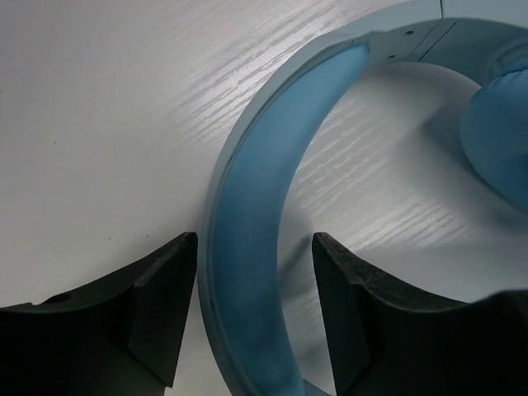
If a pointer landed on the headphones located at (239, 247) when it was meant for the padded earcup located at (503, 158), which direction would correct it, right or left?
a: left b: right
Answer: b
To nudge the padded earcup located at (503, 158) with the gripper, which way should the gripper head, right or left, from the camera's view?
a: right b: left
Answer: a
